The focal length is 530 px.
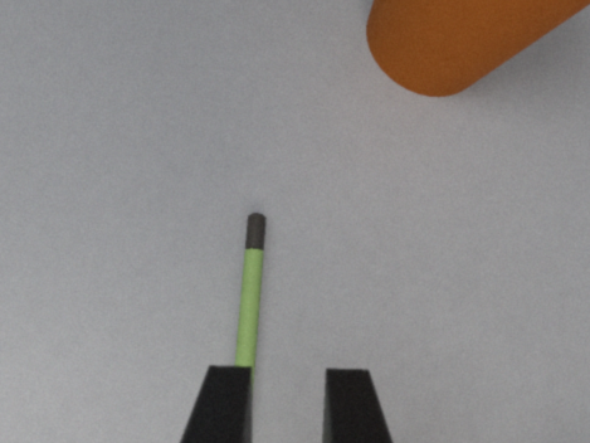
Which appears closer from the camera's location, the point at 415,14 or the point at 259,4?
the point at 415,14

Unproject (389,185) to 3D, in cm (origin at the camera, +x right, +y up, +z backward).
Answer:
(3.9, 1.5, -22.2)

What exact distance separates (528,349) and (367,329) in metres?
0.068

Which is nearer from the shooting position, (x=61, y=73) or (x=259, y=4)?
(x=61, y=73)

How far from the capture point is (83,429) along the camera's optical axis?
0.557 feet

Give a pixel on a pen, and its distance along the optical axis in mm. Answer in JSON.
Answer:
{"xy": [250, 292], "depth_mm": 188}

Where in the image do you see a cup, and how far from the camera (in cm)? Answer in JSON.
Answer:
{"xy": [467, 23], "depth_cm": 18.5}

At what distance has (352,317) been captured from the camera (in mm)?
201

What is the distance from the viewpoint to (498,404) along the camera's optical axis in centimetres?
20.4

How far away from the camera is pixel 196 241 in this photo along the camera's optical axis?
0.197 m

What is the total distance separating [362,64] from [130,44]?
0.329 feet

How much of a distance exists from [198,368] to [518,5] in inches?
6.28

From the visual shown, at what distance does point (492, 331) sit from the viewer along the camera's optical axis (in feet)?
0.698

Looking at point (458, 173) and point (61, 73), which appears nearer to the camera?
point (61, 73)

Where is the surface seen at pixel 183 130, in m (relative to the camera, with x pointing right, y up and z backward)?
(-0.044, 0.036, -0.209)

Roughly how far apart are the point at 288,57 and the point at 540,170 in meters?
0.124

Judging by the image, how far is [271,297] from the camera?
19.7 centimetres

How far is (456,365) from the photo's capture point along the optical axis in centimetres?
20.5

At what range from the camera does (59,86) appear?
20.3 centimetres
